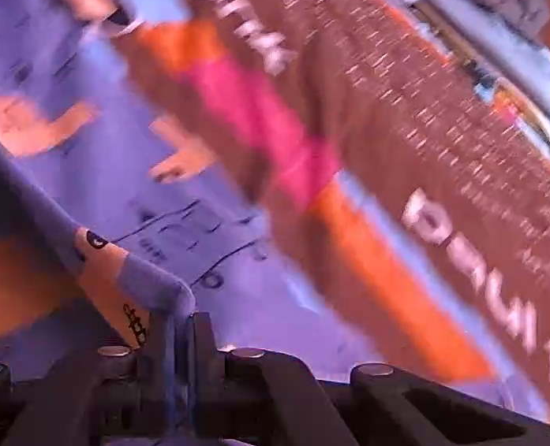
### Find the depth of the point at 441,20.
55.1 inches, roughly.

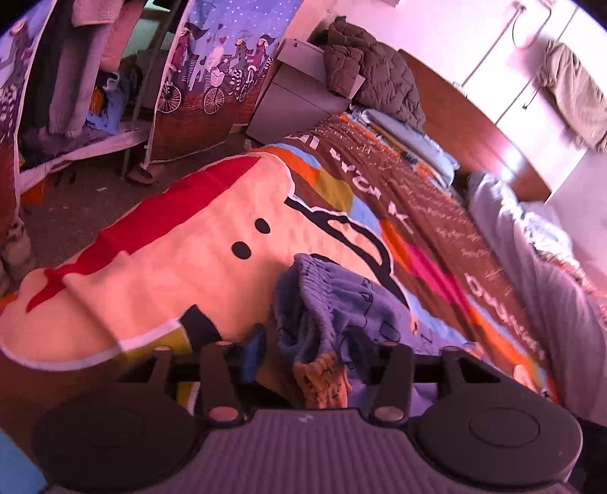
### Find the depth of the point at 221,76.
27.6 inches, roughly.

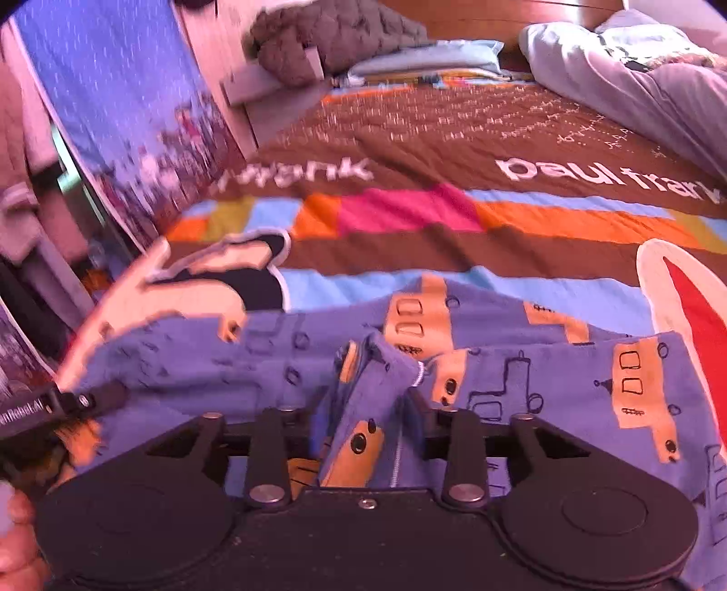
### Find the depth of the point at 565,305.
8.6 inches, roughly.

